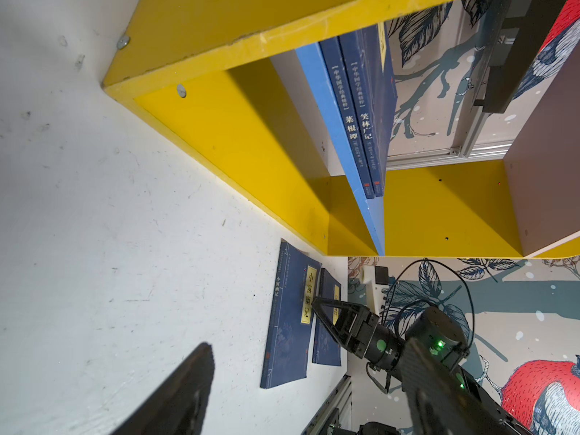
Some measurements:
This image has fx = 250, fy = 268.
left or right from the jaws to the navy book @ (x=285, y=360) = left
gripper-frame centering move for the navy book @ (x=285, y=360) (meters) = left 0.030; down 0.264
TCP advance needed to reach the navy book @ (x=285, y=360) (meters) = 0.176
